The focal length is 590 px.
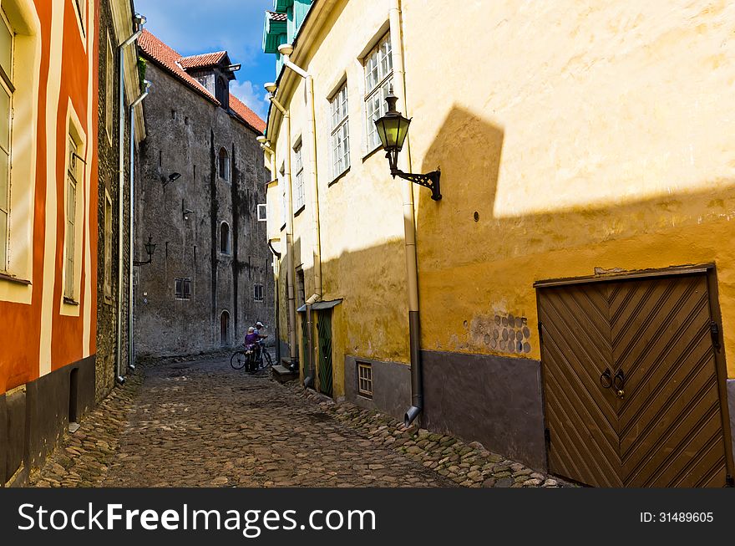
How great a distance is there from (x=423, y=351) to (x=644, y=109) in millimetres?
3758

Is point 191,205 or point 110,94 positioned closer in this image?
point 110,94

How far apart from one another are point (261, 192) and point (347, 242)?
2128 centimetres

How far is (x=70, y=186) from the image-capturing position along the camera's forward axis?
7.04 m

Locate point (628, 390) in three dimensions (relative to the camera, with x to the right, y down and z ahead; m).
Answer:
(1.85, 0.84, 4.20)

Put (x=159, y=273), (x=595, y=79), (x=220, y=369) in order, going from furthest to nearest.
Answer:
(x=159, y=273), (x=220, y=369), (x=595, y=79)

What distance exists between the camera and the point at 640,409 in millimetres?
4098

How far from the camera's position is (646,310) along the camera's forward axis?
4.07m

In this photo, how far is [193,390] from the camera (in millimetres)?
12156

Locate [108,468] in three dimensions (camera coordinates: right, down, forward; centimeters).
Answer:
(-252, 190, 575)

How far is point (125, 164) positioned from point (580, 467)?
1262cm

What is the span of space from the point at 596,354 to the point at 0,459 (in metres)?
4.22

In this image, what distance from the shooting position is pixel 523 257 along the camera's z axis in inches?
203

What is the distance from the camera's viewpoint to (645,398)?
407cm

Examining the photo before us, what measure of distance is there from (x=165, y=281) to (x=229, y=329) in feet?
16.1

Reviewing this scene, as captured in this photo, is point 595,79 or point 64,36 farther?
point 64,36

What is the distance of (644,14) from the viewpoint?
159 inches

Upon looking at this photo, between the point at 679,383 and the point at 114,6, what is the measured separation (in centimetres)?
1172

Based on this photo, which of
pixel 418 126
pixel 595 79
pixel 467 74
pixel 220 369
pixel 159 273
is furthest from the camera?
pixel 159 273

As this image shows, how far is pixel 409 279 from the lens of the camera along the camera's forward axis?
7027mm

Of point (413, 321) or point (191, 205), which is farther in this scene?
point (191, 205)
